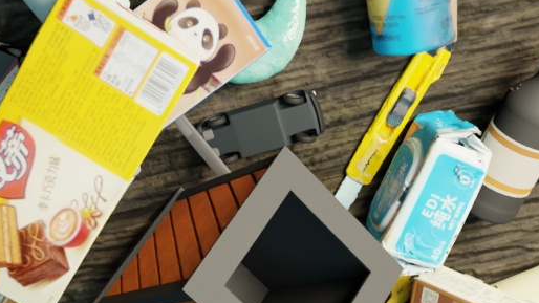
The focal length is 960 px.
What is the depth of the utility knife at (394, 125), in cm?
84.7
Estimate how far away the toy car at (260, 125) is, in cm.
82.1
